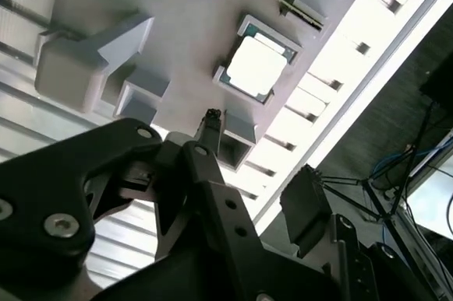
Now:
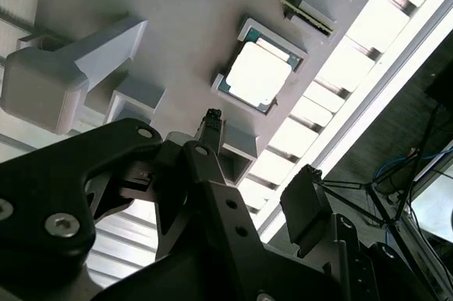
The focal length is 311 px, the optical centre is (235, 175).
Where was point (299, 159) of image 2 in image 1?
[294, 146]
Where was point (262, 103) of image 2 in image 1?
[260, 93]
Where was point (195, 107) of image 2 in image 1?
[197, 97]
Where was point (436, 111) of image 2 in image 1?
[431, 108]
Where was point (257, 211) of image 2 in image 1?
[256, 197]
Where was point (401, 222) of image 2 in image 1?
[398, 217]
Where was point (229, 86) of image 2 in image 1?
[230, 77]
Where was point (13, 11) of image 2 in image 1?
[32, 8]
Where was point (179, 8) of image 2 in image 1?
[184, 5]
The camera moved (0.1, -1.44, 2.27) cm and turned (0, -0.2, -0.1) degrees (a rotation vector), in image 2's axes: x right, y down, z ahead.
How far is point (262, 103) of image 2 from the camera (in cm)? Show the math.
In image 1: (260, 93)
Lens distortion: small
Without the rotation = (260, 93) rotated by (0, 0.2, 0.1) degrees = (261, 93)
Parallax in y = 93 - 103 = -10 px
Pixels from centre = 93 - 175 = -82 px
Depth = (focal length * move down - pixels from centre * move ahead) / parallax = (311 * (-1.44) - (-82) * 2.27) / (-10) = (-447.84 - (-186.14)) / (-10) = -261.7 / (-10) = 26.2 cm
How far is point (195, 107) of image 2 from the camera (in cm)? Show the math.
In image 1: (197, 97)
Lens distortion: small
Without the rotation = (197, 97) rotated by (0, 0.2, 0.1) degrees = (198, 97)
Parallax in y = 97 - 107 = -10 px
Pixels from centre = 97 - 175 = -78 px
Depth = (focal length * move down - pixels from centre * move ahead) / parallax = (311 * (-1.44) - (-78) * 2.27) / (-10) = (-447.84 - (-177.06)) / (-10) = -270.78 / (-10) = 27.1 cm
